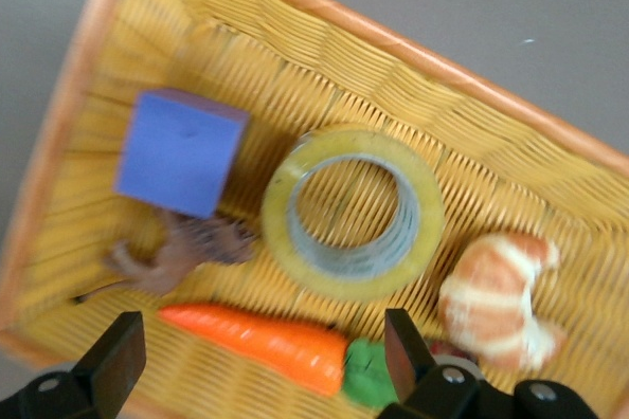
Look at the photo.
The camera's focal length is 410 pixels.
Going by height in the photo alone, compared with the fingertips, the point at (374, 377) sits lower.
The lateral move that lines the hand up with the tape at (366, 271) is 2 inches to the right.
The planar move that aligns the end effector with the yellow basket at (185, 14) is 2 inches to the left and 6 inches up.
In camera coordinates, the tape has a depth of 10 inches.
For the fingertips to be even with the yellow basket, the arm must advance 5 inches.
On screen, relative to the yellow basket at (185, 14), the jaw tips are lower.
